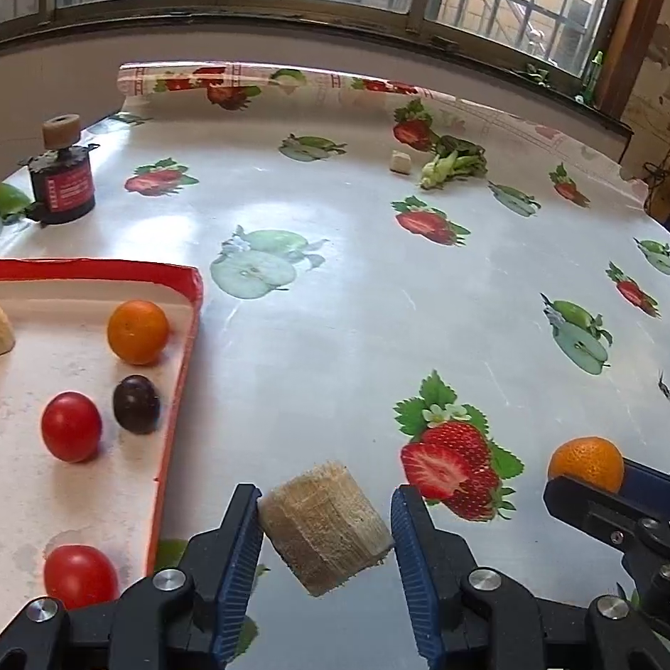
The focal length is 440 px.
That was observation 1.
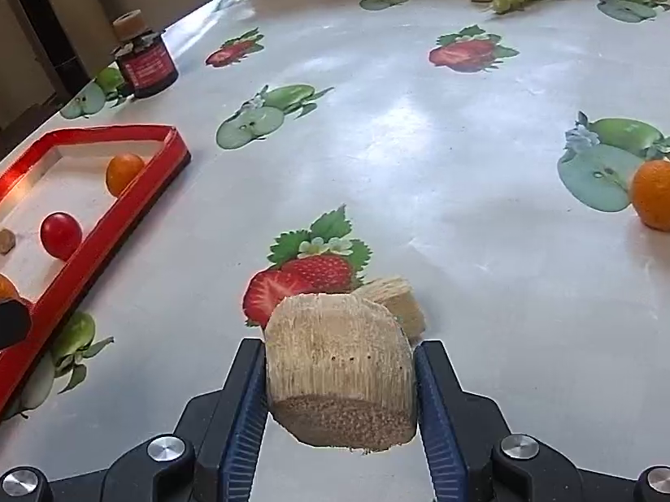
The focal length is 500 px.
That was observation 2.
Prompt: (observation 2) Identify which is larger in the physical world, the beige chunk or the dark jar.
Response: dark jar

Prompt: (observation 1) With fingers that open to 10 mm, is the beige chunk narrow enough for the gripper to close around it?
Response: No

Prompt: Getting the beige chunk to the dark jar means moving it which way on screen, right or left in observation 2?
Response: left

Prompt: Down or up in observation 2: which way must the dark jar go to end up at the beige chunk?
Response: down

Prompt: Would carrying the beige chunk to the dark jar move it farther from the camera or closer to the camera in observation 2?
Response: farther

